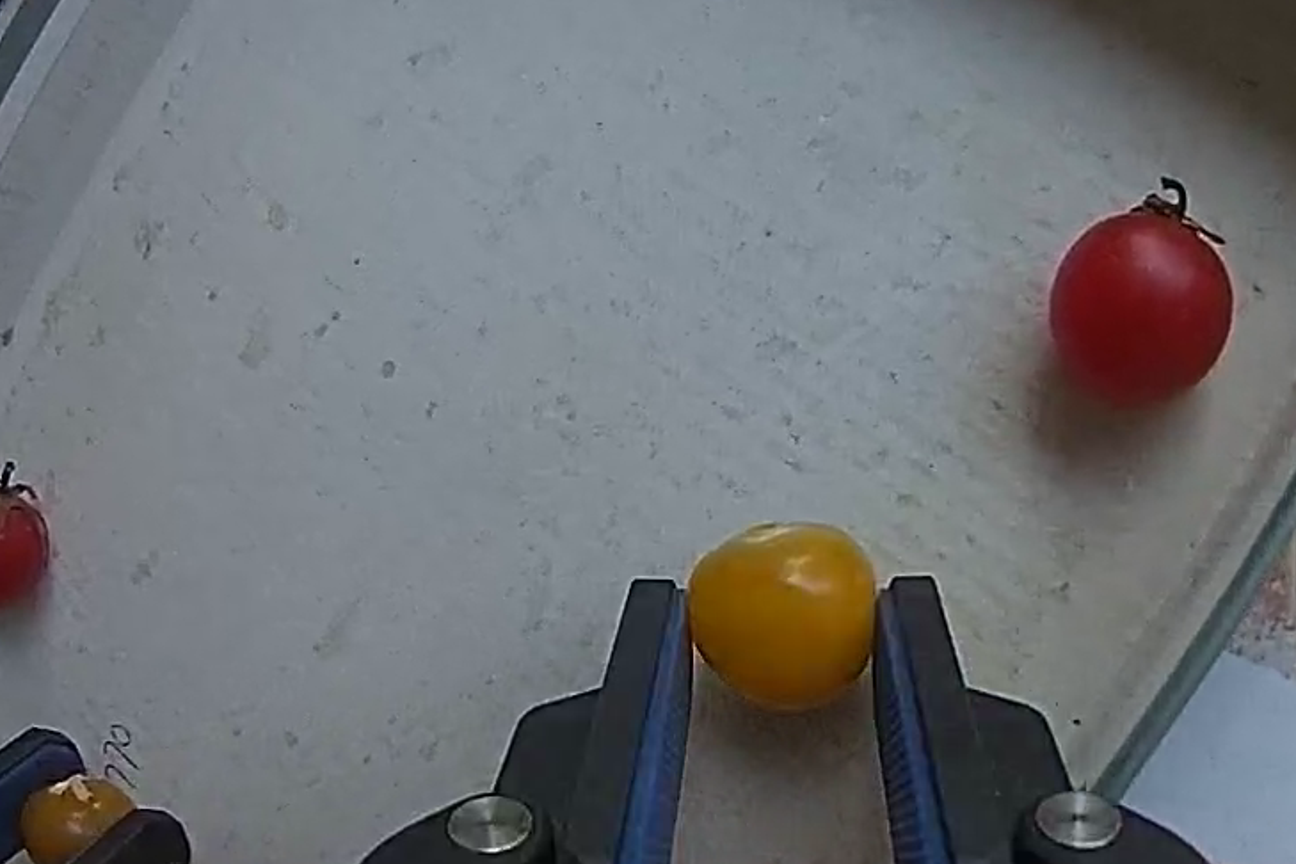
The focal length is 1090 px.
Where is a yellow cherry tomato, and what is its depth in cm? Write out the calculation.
Pixel: (777, 600)
Endpoints: (782, 525), (782, 708)
Size in the image = 708 - 525 = 183 px
Actual size ≈ 2.1 cm
Distance from the camera = focal length · actual size / size in the image = 1090 · 2.1 / 183 = 12.5 cm
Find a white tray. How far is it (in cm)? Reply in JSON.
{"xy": [559, 118], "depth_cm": 15.9}
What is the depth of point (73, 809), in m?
0.14
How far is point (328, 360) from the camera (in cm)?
16.2
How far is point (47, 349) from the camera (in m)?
0.18
